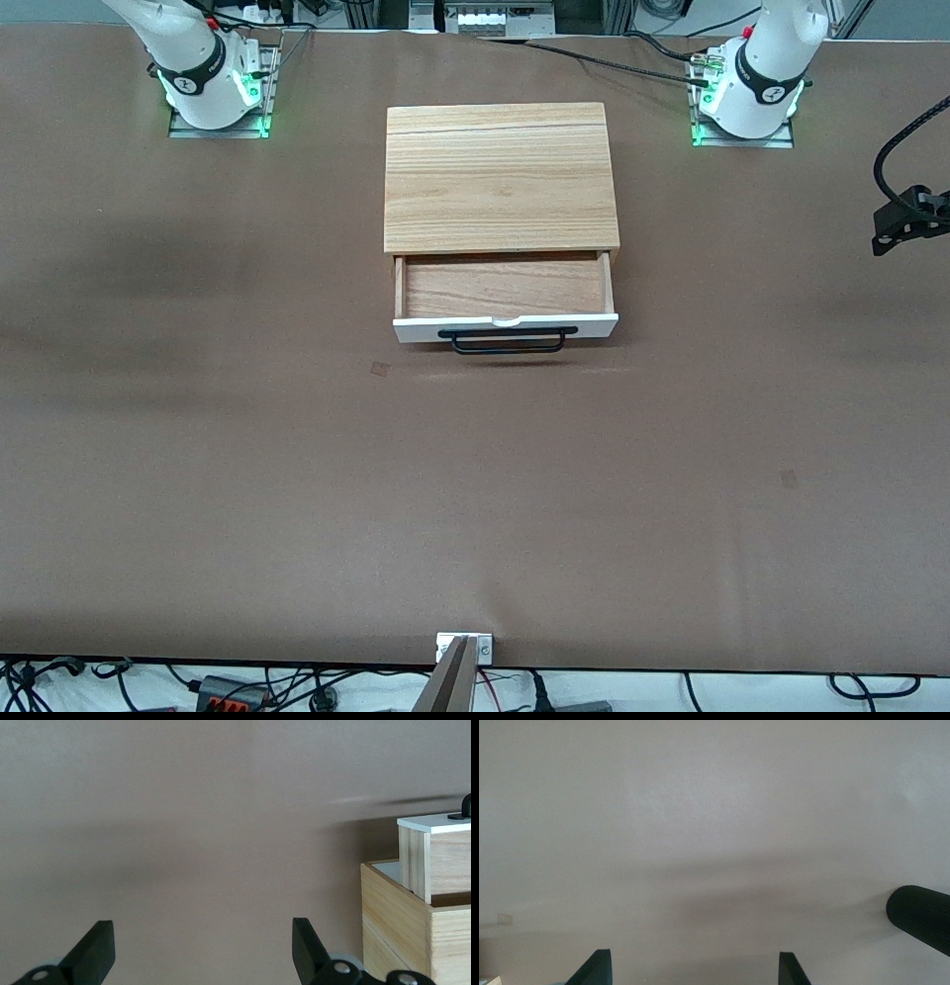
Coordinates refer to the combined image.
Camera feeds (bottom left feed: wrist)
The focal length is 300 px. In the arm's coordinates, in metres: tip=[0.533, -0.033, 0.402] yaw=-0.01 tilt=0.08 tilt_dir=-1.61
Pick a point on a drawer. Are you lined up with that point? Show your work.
Drawer: pixel (437, 858)
Spot straight below the gripper: (219, 808)
Offset right in the image ≈ 0.329 m
Offset up in the image ≈ -0.062 m
Image right, in the arm's axes = (cos(yaw), sin(yaw)) = (cos(-0.01), sin(-0.01)) = (1.000, -0.010)
Image up, in the arm's axes = (-sin(yaw), cos(yaw)) = (0.010, 1.000)
Move = offset right · image right + offset up · image up = 0.329 · (1.000, -0.010) + (-0.062) · (0.010, 1.000) = (0.328, -0.065) m
Target = tip + move = (0.533, -0.033) + (0.328, -0.065) = (0.861, -0.098) m
Distance to move = √(0.328² + (-0.065)²) = 0.334 m
Lined up (within 0.02 m)? 0.334 ≥ 0.02, so no
